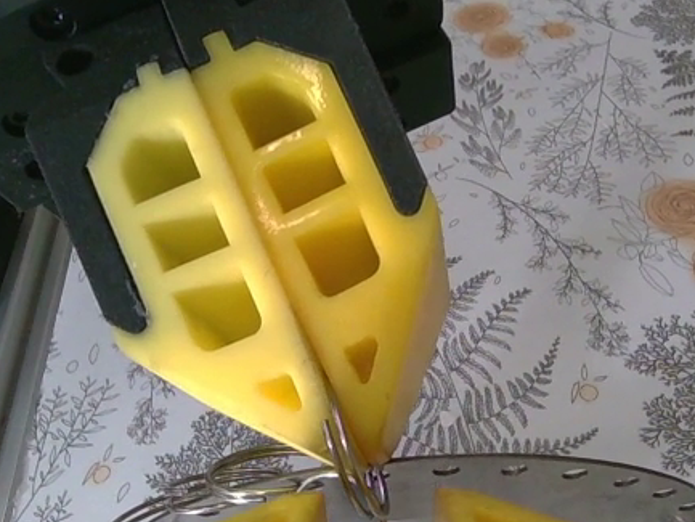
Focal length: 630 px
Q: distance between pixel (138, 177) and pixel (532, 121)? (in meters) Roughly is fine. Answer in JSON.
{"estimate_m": 0.31}
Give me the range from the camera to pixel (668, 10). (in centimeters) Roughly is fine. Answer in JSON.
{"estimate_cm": 41}
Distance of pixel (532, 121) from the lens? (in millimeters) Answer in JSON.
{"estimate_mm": 362}
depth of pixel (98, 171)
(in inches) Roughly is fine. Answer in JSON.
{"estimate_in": 4}
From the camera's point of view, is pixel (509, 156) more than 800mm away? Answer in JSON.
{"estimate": false}
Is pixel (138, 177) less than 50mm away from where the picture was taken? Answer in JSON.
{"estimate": false}
